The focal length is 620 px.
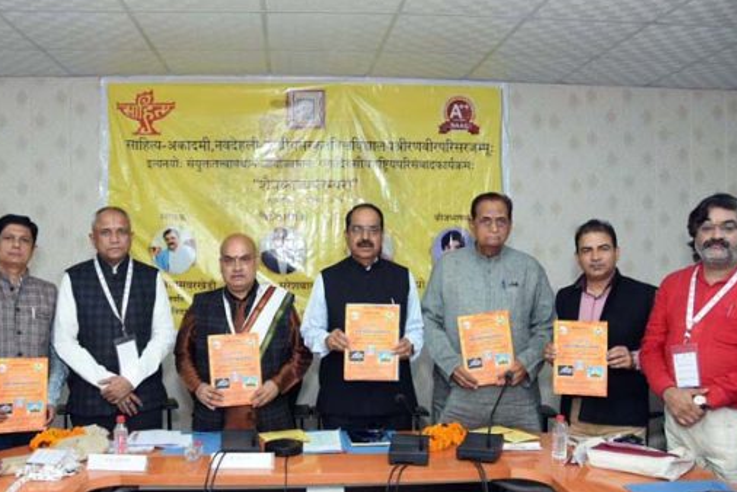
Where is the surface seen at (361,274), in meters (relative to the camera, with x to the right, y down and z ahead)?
(-0.04, 0.15, 3.21)

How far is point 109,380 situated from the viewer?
2829 millimetres

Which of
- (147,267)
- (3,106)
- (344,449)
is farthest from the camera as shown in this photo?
(3,106)

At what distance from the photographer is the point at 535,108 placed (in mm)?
4468

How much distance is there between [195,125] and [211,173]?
34 cm

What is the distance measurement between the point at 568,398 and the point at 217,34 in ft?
9.12

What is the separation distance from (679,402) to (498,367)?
2.47 ft

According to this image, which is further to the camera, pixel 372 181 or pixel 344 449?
pixel 372 181

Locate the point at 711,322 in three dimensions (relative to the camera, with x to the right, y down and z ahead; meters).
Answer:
(1.48, 0.33, 2.77)

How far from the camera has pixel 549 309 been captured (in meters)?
3.19

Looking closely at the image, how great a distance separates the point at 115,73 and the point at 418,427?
296cm

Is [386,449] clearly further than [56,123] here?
No

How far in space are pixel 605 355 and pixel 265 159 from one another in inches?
97.3

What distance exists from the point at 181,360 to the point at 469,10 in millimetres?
2262

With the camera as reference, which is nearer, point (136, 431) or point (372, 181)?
point (136, 431)

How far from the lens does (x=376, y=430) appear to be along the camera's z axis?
2.83 metres

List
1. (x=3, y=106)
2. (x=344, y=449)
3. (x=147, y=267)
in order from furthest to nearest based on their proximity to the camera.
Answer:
(x=3, y=106)
(x=147, y=267)
(x=344, y=449)

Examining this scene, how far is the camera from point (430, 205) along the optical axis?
14.1 ft

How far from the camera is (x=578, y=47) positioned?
3.75 metres

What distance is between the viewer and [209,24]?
10.7 feet

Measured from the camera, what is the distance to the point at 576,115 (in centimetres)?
452

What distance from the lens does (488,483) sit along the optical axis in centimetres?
258

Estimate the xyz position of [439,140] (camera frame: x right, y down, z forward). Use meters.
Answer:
(0.48, -0.72, 4.30)
